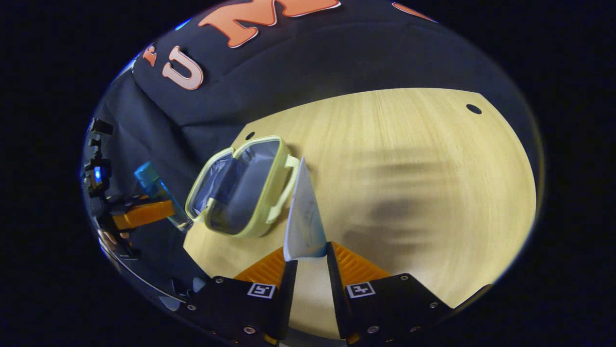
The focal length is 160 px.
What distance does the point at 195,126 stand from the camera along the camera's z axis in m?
0.717

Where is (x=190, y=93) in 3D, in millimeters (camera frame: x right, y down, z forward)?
(-549, -428, 475)

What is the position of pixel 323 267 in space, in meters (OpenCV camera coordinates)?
(0.026, 0.180, 0.220)

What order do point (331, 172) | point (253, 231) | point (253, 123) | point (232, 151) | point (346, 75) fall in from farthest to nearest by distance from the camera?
point (253, 123), point (232, 151), point (346, 75), point (331, 172), point (253, 231)

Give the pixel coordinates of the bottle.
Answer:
(159, 192)

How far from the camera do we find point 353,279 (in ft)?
0.250

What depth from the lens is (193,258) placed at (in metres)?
0.377

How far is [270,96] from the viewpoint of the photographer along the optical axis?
0.530m

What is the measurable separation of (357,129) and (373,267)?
366 mm

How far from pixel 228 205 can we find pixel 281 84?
48.7 cm

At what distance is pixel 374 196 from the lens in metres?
0.264

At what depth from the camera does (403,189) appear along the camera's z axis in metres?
0.244

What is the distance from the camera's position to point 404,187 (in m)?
0.244

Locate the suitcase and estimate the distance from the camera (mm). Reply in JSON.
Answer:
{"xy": [276, 192], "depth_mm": 319}

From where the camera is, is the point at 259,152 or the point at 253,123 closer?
the point at 259,152

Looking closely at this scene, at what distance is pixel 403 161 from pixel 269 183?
274 millimetres

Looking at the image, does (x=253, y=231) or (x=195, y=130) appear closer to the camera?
(x=253, y=231)

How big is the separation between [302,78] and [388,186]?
0.452 meters

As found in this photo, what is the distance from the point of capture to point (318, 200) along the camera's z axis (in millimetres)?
312
